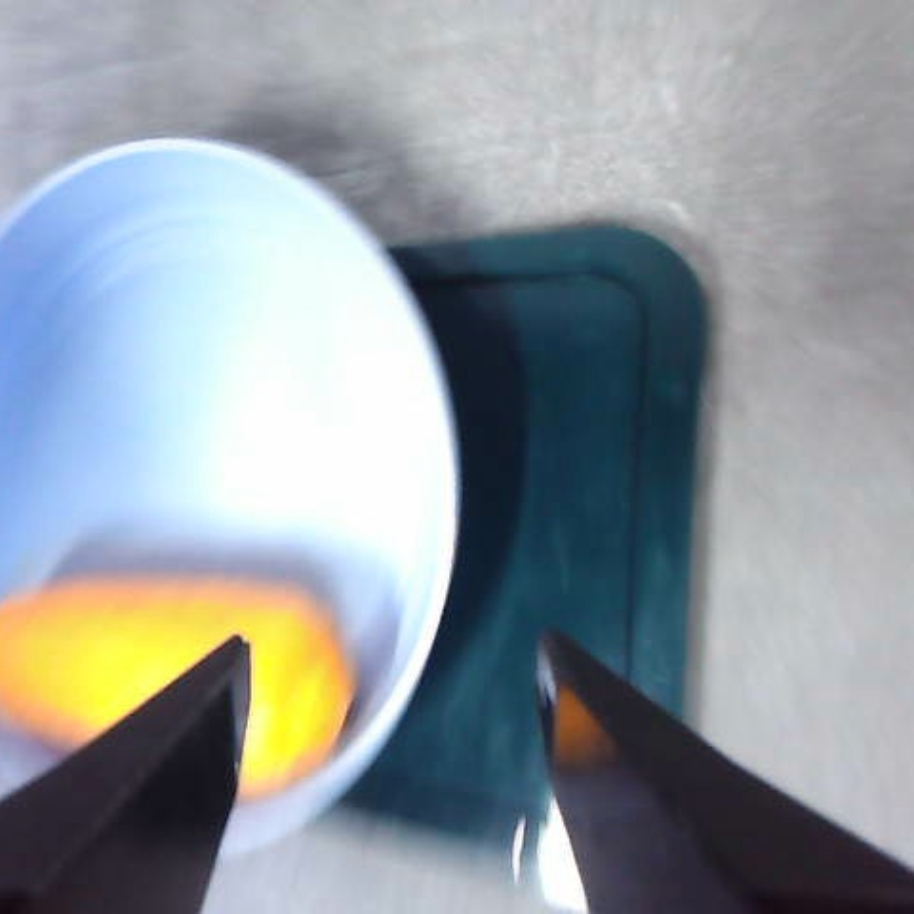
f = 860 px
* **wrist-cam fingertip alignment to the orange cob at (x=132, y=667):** Left: 7 centimeters, down: 6 centimeters
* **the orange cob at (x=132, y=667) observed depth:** 22 centimeters
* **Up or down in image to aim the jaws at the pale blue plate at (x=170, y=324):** Up
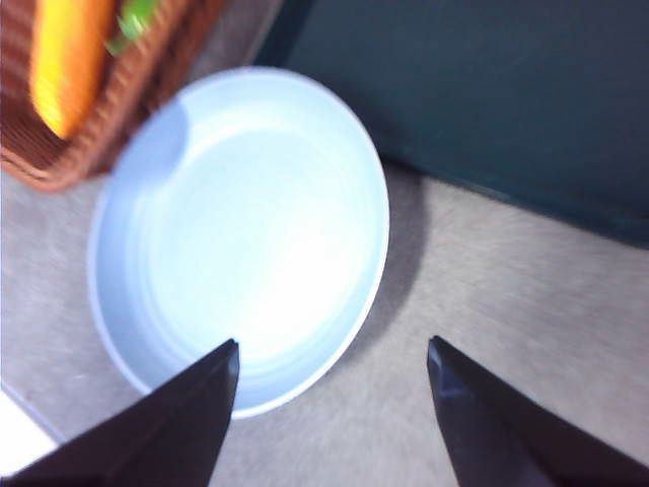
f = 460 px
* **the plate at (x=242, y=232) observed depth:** 29 centimeters
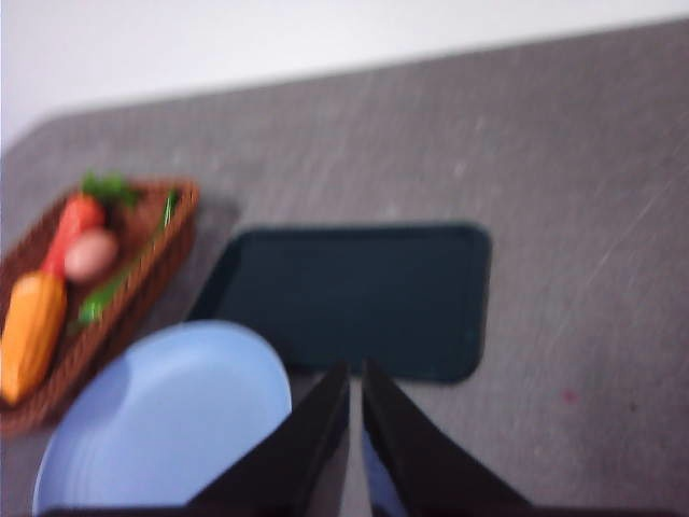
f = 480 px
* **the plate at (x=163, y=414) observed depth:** 40 centimeters
